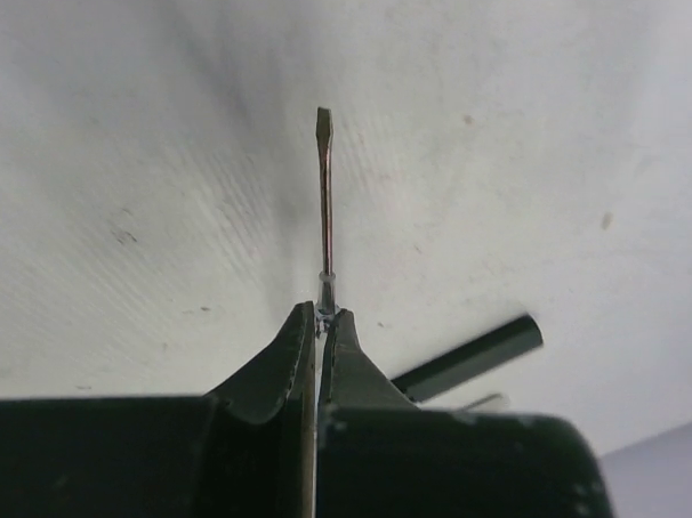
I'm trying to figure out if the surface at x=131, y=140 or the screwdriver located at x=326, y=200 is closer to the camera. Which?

The surface at x=131, y=140.

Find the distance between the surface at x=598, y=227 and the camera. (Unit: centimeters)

23.7 centimeters.

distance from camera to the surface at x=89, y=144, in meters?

0.128 meters.

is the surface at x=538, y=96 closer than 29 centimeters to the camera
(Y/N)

Y.

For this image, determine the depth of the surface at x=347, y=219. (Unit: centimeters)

18.1 centimeters.

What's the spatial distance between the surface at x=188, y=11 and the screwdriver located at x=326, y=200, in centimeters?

7.6 centimeters.

